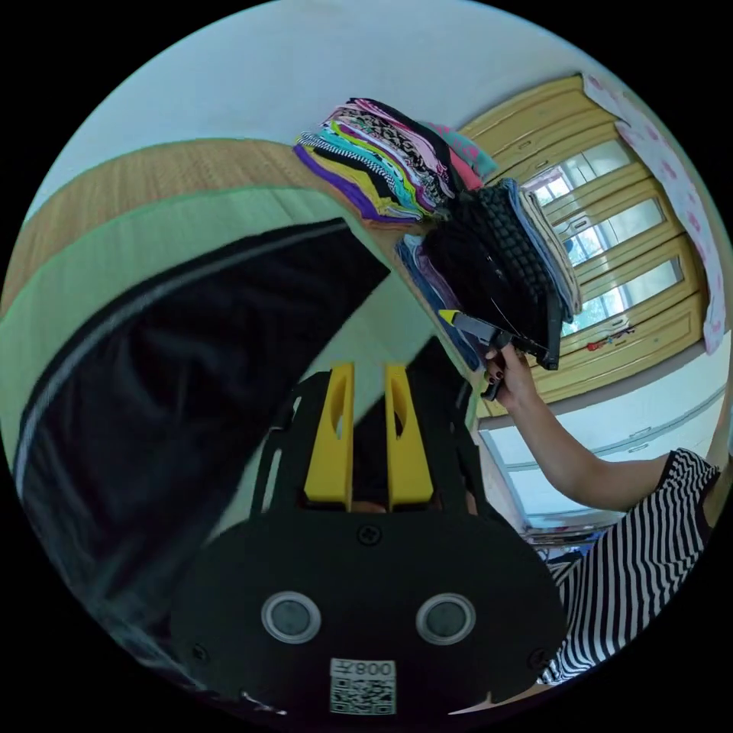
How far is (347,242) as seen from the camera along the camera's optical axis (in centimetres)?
42.6

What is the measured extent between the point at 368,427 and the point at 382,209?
54.8 centimetres

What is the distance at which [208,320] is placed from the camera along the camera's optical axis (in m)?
0.212

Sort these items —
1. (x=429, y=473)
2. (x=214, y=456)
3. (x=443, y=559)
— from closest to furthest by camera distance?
(x=443, y=559), (x=429, y=473), (x=214, y=456)

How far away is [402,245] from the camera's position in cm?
53.8

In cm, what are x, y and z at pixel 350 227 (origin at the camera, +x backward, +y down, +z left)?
(-45.4, -35.7, 4.9)

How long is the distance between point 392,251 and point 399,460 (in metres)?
0.610

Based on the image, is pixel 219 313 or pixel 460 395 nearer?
pixel 219 313

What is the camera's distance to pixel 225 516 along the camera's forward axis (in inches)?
6.45

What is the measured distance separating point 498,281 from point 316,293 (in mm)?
442

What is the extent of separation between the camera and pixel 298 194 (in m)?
0.384

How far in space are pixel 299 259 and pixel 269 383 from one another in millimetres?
227

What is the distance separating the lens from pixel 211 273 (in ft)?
0.739

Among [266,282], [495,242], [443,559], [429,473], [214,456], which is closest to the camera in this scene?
[443,559]

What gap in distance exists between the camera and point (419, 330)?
0.492 metres

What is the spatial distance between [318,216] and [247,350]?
368 mm

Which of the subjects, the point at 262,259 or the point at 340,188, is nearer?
the point at 262,259

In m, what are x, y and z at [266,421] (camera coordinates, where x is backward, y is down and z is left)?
(-0.229, 0.055, 0.119)

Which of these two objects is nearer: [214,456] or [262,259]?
[214,456]

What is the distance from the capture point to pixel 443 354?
0.531m

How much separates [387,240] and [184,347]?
58.1 centimetres

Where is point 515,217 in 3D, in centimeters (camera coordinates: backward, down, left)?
(-34.5, -35.9, -33.3)

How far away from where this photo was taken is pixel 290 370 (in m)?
0.266
